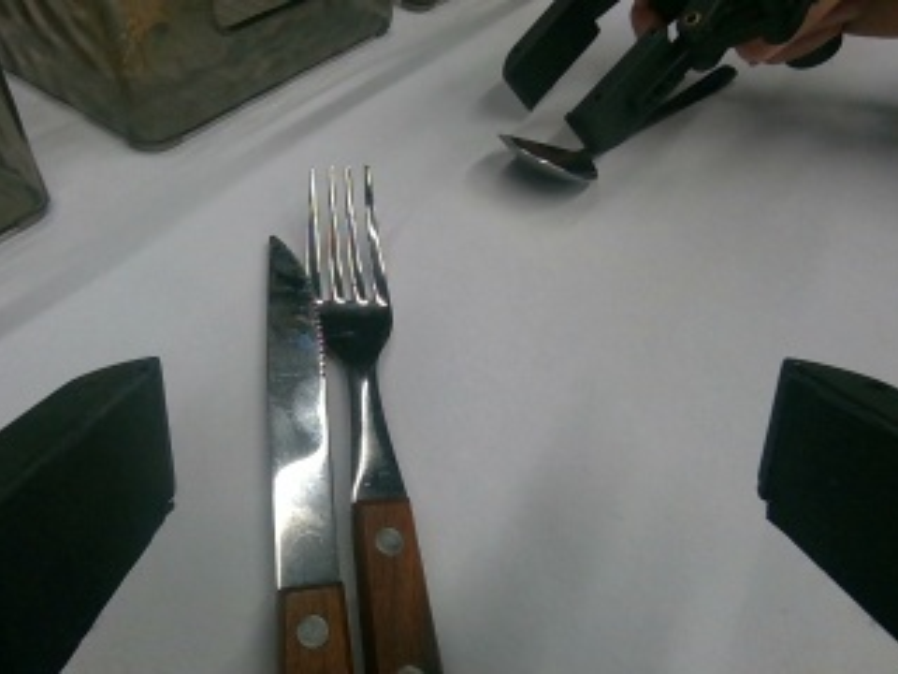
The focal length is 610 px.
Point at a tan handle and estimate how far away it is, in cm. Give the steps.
Position in the image: (399, 641)
Edges: (360, 592), (424, 585)
Apparent span = √((424 - 360)² + (592 - 585)²) = 64 px
Actual span ≈ 1.3 cm
Depth = focal length × actual span / apparent span = 610 × 1.3 / 64 = 12.4 cm
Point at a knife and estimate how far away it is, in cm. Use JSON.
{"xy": [312, 608], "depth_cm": 11.8}
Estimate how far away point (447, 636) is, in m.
0.128
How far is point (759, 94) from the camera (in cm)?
31.1
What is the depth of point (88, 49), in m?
0.192
